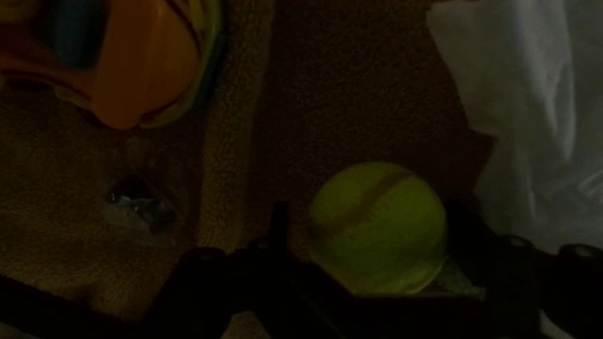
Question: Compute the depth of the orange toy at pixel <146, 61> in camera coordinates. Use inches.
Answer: about 4.5 inches

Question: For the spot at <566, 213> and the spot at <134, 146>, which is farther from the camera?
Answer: the spot at <134, 146>

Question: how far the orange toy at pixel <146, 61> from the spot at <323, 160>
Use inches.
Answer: about 3.6 inches

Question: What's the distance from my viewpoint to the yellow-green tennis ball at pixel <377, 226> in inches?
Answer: about 5.2 inches

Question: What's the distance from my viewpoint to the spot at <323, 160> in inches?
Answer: about 6.9 inches

